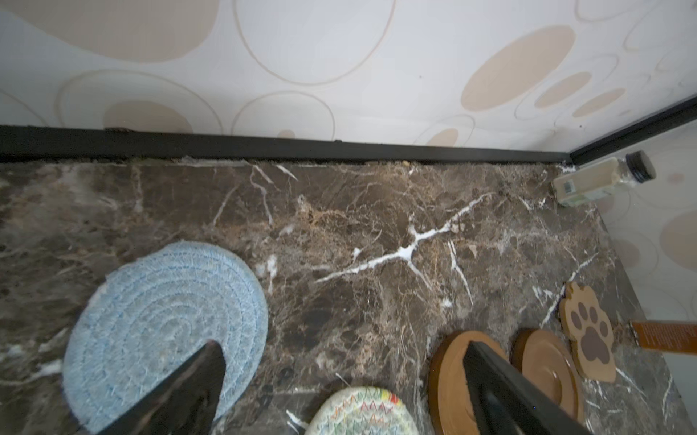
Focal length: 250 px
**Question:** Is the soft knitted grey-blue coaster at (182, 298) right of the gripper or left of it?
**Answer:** left

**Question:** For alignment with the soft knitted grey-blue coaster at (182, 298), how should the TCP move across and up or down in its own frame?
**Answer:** left 4.1 in and down 1.1 in

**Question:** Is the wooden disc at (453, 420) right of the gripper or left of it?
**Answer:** right

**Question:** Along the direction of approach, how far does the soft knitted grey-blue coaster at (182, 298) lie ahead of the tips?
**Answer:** around 2.4 in

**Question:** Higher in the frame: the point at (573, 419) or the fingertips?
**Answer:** the fingertips

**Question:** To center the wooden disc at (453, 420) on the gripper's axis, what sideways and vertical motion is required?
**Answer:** right 3.7 in and down 6.1 in

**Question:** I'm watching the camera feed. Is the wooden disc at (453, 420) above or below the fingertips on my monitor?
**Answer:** below

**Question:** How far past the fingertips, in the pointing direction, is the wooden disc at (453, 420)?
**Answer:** around 2.1 in

